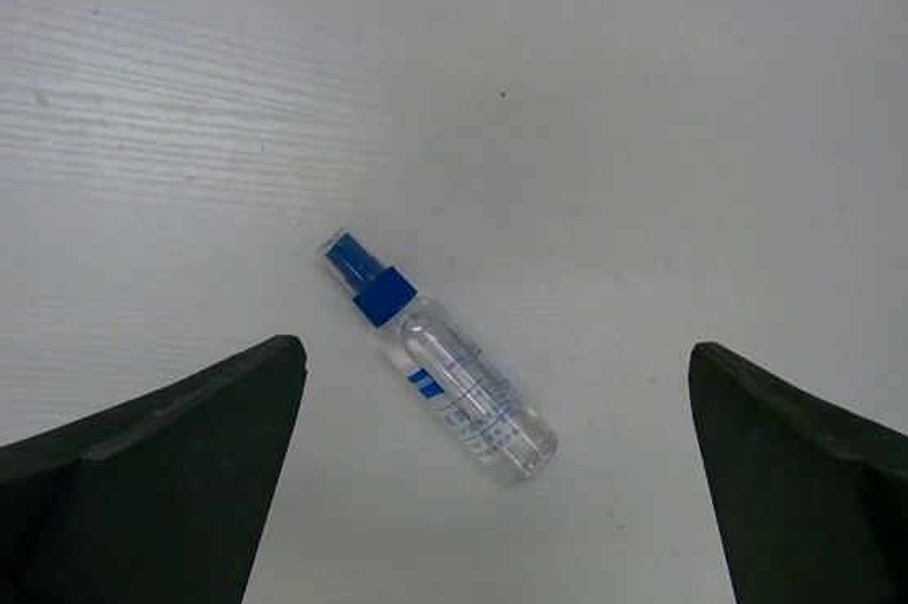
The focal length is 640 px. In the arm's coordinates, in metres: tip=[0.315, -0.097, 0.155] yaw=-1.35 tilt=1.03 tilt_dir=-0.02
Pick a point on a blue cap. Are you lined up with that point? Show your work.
Blue cap: at (382, 293)
Where the gripper would land if lowered straight down: (395, 347)
Offset right in the image: about -0.006 m
Offset up in the image: about 0.022 m
Image right, in the arm's axes = (cos(yaw), sin(yaw)) = (cos(-1.35), sin(-1.35)) = (0.219, -0.976)
Image up, in the arm's axes = (-sin(yaw), cos(yaw)) = (0.976, 0.219)
Move = offset right * image right + offset up * image up = -0.006 * (0.219, -0.976) + 0.022 * (0.976, 0.219) = (0.020, 0.011) m
Goal = tip + move = (0.315, -0.097) + (0.020, 0.011) = (0.335, -0.086) m
Length of the move = sqrt(0.020^2 + 0.011^2) = 0.023 m
Lined up (within 0.02 m)? 0.023 >= 0.02, so no
